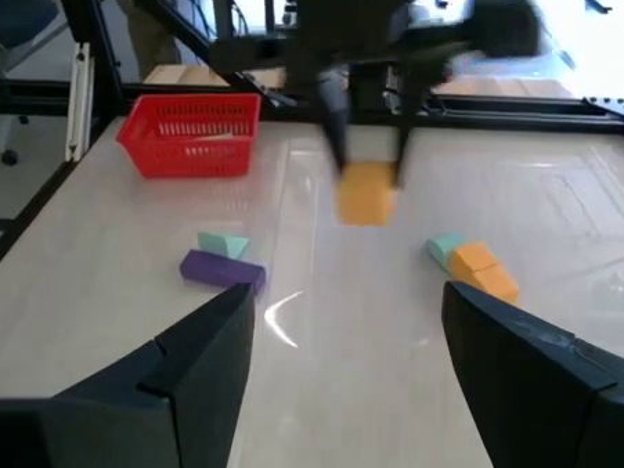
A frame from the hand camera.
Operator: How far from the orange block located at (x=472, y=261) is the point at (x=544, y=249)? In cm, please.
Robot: Roughly 10.2 centimeters
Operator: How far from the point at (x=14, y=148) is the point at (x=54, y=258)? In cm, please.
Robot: Roughly 199.7 centimeters
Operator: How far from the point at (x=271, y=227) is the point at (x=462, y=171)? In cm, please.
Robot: Roughly 24.3 centimeters
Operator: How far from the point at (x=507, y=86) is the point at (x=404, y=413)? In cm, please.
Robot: Roughly 56.0 centimeters
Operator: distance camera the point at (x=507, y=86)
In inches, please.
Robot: Roughly 26.9 inches
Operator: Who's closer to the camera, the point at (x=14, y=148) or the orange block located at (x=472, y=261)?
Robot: The orange block located at (x=472, y=261)
